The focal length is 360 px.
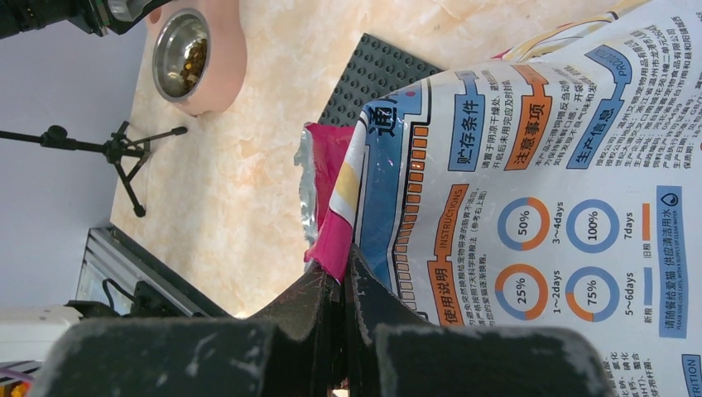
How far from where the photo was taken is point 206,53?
19.04 inches

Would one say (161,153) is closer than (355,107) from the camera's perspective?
No

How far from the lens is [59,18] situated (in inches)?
14.75

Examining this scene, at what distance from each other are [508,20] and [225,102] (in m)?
0.385

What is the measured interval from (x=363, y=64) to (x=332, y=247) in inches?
13.38

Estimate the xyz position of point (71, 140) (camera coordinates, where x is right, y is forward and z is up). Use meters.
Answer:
(-0.417, 0.528, 0.091)

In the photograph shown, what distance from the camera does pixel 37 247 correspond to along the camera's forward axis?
26.62 inches

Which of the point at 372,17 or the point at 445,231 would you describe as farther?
the point at 372,17

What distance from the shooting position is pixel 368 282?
100 millimetres

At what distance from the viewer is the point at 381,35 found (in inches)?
16.04

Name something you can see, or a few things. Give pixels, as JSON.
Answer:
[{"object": "cat food bag", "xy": [538, 207]}]

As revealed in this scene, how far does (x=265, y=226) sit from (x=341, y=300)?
408 mm

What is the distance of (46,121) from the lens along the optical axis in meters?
0.620

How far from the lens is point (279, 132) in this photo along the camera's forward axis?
19.04 inches

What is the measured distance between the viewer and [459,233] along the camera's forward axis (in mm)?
196

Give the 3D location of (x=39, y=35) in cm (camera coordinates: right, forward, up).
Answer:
(-50.5, 57.3, 26.9)

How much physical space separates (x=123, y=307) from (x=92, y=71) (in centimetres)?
44.3
